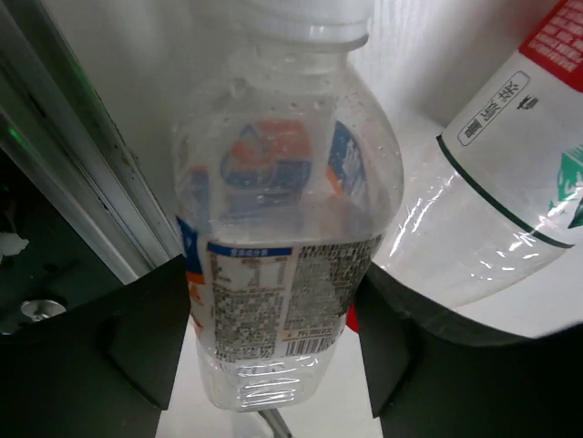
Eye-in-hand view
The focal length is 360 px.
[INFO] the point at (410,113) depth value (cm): 14
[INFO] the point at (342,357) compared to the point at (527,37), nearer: point at (527,37)
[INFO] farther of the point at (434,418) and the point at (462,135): point at (462,135)
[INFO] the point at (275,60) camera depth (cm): 12
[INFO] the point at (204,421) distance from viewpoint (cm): 40
